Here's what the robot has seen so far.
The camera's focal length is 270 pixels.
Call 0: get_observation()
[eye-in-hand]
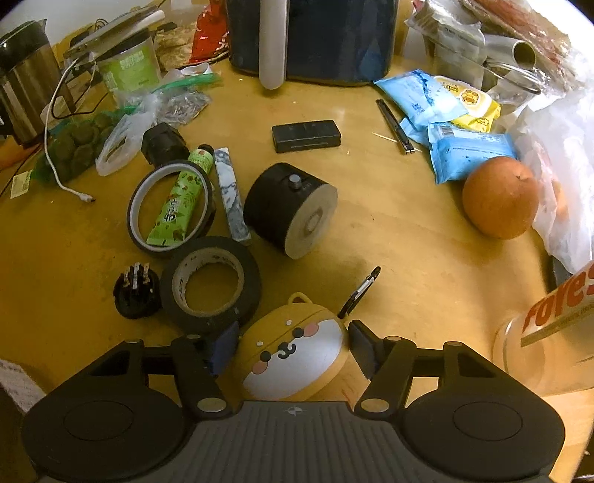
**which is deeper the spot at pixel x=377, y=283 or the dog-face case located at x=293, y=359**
spot at pixel x=377, y=283

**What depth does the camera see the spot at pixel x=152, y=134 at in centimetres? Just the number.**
23.6

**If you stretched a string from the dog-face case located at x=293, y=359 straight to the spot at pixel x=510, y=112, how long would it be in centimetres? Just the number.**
45.0

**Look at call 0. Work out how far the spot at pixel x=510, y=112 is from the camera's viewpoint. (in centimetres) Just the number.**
27.9

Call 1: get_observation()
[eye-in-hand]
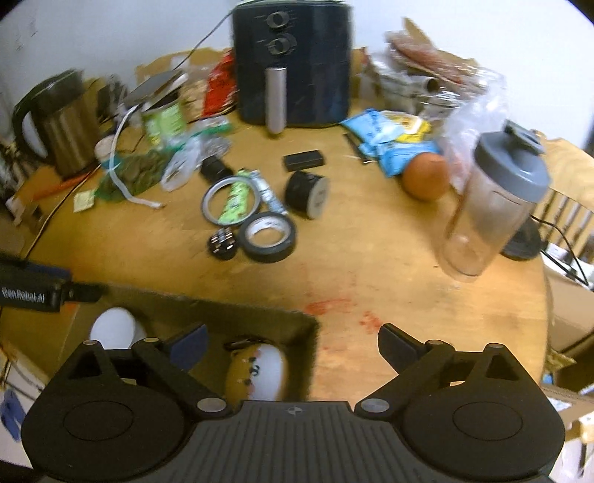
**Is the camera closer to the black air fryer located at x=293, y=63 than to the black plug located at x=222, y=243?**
No.

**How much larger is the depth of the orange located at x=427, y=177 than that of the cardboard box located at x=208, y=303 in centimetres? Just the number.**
13.8

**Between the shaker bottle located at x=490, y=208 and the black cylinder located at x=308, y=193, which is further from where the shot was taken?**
black cylinder

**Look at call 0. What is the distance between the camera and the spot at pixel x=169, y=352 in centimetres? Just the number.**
8.6

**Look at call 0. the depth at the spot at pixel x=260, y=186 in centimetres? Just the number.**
17.7

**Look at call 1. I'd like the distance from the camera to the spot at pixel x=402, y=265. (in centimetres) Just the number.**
33.1

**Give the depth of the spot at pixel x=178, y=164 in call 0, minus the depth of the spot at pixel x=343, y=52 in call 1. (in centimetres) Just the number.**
-20.0

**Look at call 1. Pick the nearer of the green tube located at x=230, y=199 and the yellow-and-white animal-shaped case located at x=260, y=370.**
yellow-and-white animal-shaped case

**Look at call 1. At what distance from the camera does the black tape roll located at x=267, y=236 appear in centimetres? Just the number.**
36.4

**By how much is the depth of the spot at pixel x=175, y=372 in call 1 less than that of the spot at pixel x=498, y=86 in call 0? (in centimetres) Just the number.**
19.0

